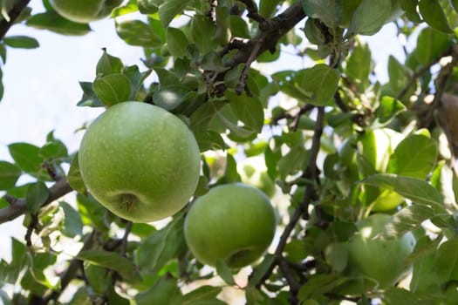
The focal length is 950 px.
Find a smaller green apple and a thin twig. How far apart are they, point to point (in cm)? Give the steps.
Smaller green apple: at (230, 226), depth: about 81.3 cm
Thin twig: at (306, 194), depth: about 87.1 cm
Gap across the image: about 7.4 cm
Depth gap = 87.1 - 81.3 = 5.8 cm
Total distance = sqrt(gap across the image^2 + depth gap^2) = sqrt(7.4^2 + 5.8^2) = 9.4 cm
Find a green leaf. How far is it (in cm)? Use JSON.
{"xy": [406, 187], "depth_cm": 68.2}
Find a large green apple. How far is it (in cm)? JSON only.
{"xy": [140, 161], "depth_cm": 60.9}
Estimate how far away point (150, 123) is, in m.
0.620
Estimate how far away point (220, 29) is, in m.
0.712
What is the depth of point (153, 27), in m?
0.856
